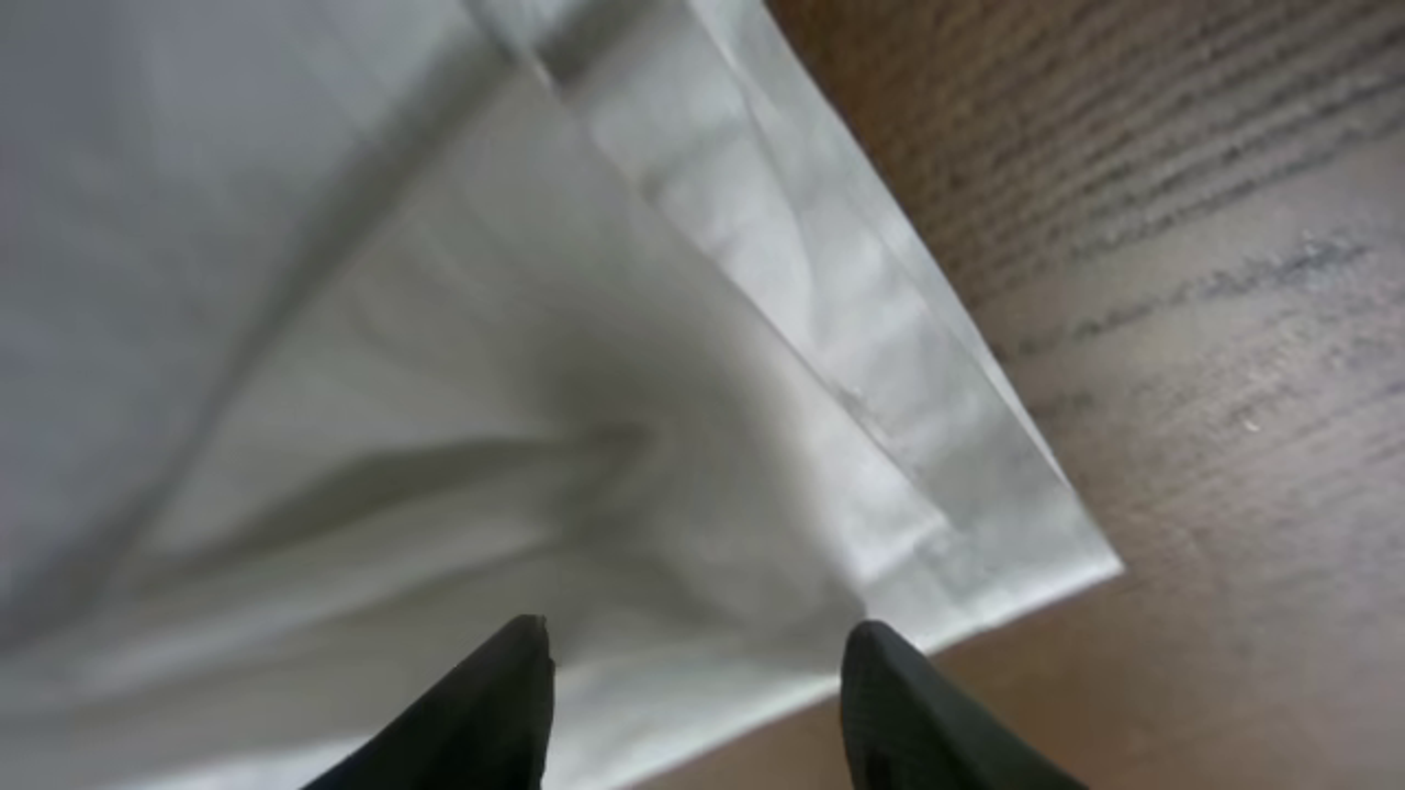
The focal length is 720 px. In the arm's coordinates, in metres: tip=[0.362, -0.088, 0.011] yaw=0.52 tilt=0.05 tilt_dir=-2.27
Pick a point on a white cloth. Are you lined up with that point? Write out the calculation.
White cloth: at (622, 407)
Going straight down, the gripper lands at: (701, 557)
Gap right in the picture ≈ -0.011 m
Gap up in the picture ≈ 0.027 m
Picture right, in the arm's axes = (cos(yaw), sin(yaw)) = (cos(0.52), sin(0.52)) = (0.868, 0.497)
Picture up, in the arm's axes = (-sin(yaw), cos(yaw)) = (-0.497, 0.868)
Move = gap right × picture right + gap up × picture up = -0.011 × (0.868, 0.497) + 0.027 × (-0.497, 0.868) = (-0.023, 0.018) m
New position = tip + move = (0.362, -0.088) + (-0.023, 0.018) = (0.339, -0.070) m
Length of the move = √((-0.023)² + 0.018²) = 0.029 m
Lined up (within 0.02 m)? 0.029 ≥ 0.02, so no
